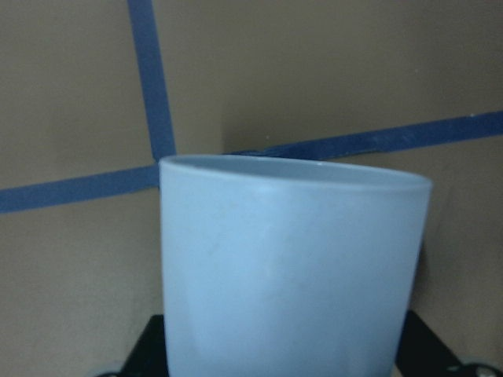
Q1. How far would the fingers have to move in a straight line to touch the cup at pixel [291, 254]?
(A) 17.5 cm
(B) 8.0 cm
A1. B

